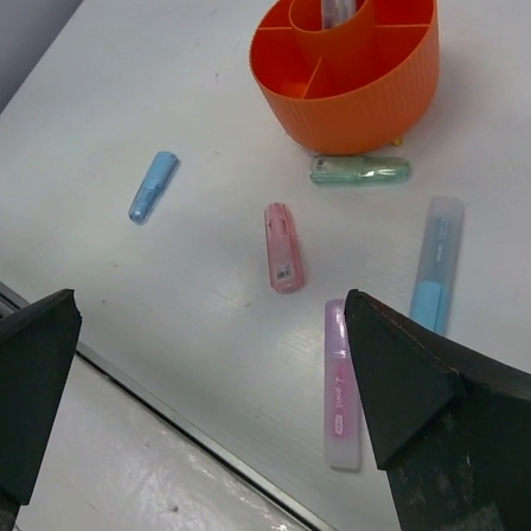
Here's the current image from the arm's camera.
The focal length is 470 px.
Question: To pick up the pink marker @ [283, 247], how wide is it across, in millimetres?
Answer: approx. 27 millimetres

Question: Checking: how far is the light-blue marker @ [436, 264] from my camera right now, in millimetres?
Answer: approx. 338 millimetres

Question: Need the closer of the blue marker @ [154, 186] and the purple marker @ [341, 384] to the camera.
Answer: the purple marker

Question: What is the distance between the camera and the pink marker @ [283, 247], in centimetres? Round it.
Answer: approx. 40 centimetres

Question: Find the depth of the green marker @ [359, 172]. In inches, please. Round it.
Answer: approx. 16 inches

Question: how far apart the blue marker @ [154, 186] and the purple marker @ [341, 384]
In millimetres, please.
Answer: approx. 281 millimetres

